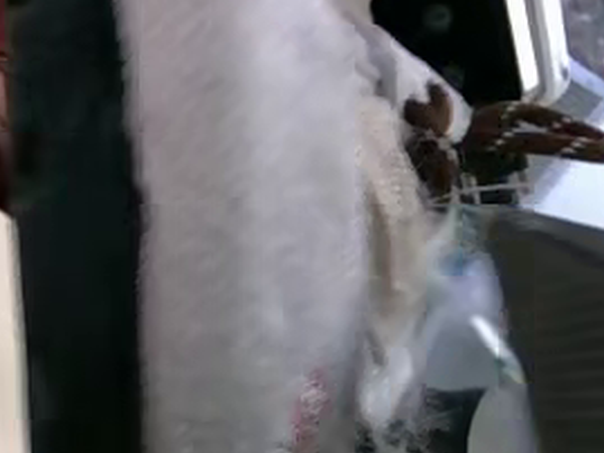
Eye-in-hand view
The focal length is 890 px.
Q1. Estimate the distance that separates the surface at <174, 72> and the surface at <259, 433>. Answer in a sentence.
A1. The distance is about 3.3 cm.

Q2. depth of the surface at <537, 348>
Tell me briefly.
A2. 9.5 cm.

Q3. Tell me the distance from the viewpoint to the surface at <205, 294>. Tell me briefly.
A3. Around 7.6 cm.

Q4. Taking 4 cm as the threshold, is the surface at <86, 28> beyond it from the camera? Reply YES or NO.
A4. YES.

Q5. Tell me the distance from the viewpoint to the surface at <133, 162>. Tell me briefly.
A5. Roughly 7.8 cm from the viewpoint.

